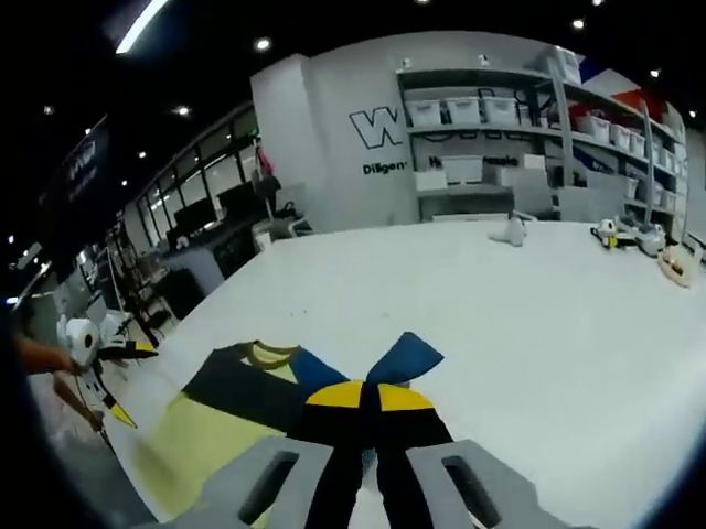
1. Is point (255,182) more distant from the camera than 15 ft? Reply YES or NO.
NO
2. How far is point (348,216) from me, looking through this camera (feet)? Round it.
Its depth is about 9 ft.
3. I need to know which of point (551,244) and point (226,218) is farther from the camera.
Point (226,218) is farther.
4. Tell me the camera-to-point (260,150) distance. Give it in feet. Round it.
I'd say 7 ft.
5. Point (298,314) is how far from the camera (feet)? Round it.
2 ft, roughly.
